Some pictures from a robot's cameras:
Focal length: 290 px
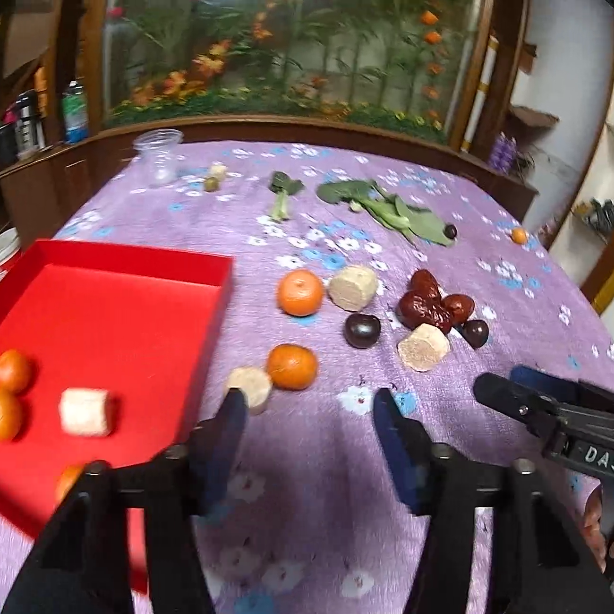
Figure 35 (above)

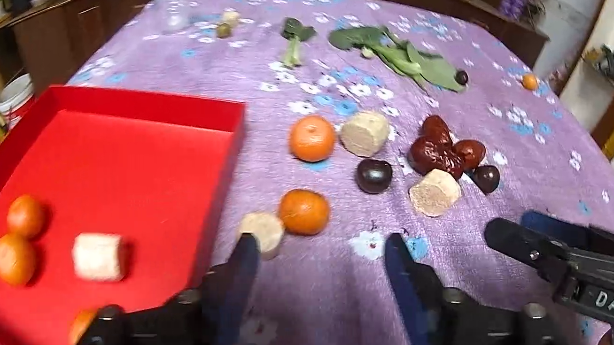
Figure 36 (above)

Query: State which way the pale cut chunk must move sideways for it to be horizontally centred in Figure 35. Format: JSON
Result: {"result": "left"}
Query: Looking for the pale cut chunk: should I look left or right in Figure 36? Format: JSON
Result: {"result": "right"}
